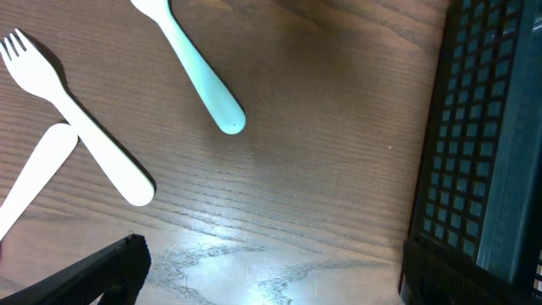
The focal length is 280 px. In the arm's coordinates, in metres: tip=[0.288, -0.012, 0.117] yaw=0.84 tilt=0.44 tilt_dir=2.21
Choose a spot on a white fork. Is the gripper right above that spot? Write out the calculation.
White fork: pixel (30, 69)
Spot straight below the gripper: (256, 189)
Error right in the picture ≈ -0.167 m
Error up in the picture ≈ 0.091 m
Picture right, in the arm's axes = (cos(yaw), sin(yaw)) = (cos(0.84), sin(0.84)) = (0.667, 0.745)
Picture up, in the arm's axes = (-sin(yaw), cos(yaw)) = (-0.745, 0.667)
Move = error right * picture right + error up * picture up = -0.167 * (0.667, 0.745) + 0.091 * (-0.745, 0.667) = (-0.179, -0.064) m
Target = tip + move = (0.288, -0.012) + (-0.179, -0.064) = (0.109, -0.076) m
Length of the move = sqrt((-0.179)^2 + (-0.064)^2) = 0.190 m
Lined up (within 0.02 m)? 0.190 >= 0.02, so no
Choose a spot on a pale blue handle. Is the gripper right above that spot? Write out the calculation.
Pale blue handle: pixel (224, 109)
Spot straight below the gripper: (256, 189)
Error right in the picture ≈ -0.026 m
Error up in the picture ≈ 0.064 m
Picture right, in the arm's axes = (cos(yaw), sin(yaw)) = (cos(0.84), sin(0.84)) = (0.667, 0.745)
Picture up, in the arm's axes = (-sin(yaw), cos(yaw)) = (-0.745, 0.667)
Move = error right * picture right + error up * picture up = -0.026 * (0.667, 0.745) + 0.064 * (-0.745, 0.667) = (-0.065, 0.023) m
Target = tip + move = (0.288, -0.012) + (-0.065, 0.023) = (0.223, 0.011) m
Length of the move = sqrt((-0.065)^2 + 0.023^2) = 0.069 m
Lined up (within 0.02 m)? 0.069 >= 0.02, so no
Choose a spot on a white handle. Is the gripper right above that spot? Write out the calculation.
White handle: pixel (55, 146)
Spot straight below the gripper: (256, 189)
Error right in the picture ≈ -0.154 m
Error up in the picture ≈ 0.034 m
Picture right, in the arm's axes = (cos(yaw), sin(yaw)) = (cos(0.84), sin(0.84)) = (0.667, 0.745)
Picture up, in the arm's axes = (-sin(yaw), cos(yaw)) = (-0.745, 0.667)
Move = error right * picture right + error up * picture up = -0.154 * (0.667, 0.745) + 0.034 * (-0.745, 0.667) = (-0.128, -0.092) m
Target = tip + move = (0.288, -0.012) + (-0.128, -0.092) = (0.160, -0.104) m
Length of the move = sqrt((-0.128)^2 + (-0.092)^2) = 0.158 m
Lined up (within 0.02 m)? 0.158 >= 0.02, so no
